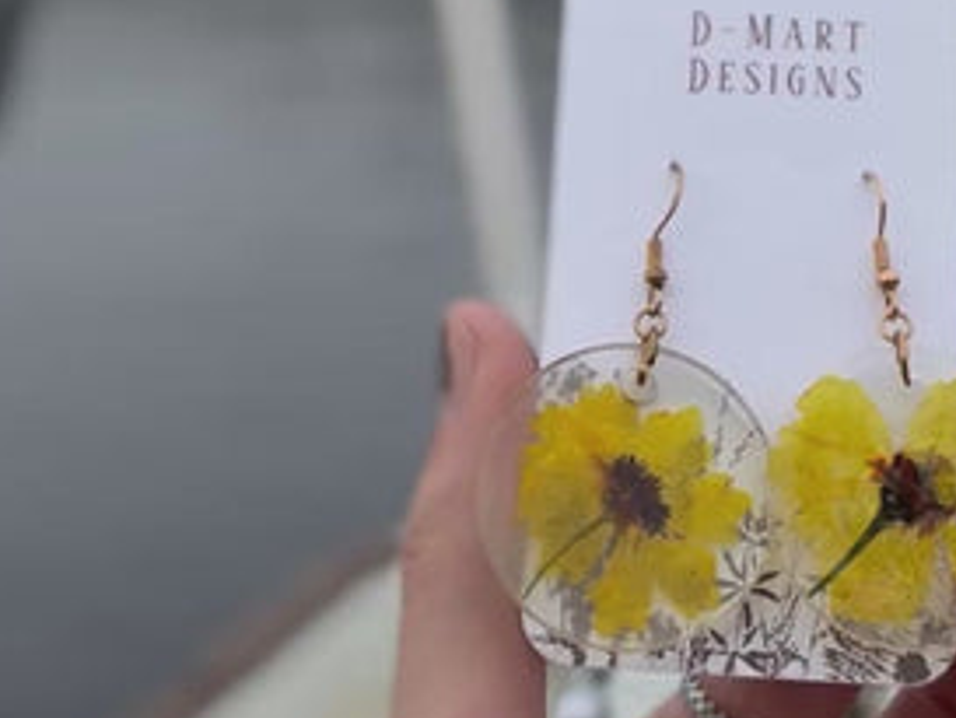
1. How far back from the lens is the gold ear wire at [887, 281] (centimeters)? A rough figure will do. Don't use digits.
thirty-eight centimetres
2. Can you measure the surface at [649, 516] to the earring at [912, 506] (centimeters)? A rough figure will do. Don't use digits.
three centimetres
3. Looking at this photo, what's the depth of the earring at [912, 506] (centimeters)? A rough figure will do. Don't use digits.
thirty-seven centimetres
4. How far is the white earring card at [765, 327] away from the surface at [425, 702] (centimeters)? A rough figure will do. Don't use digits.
six centimetres
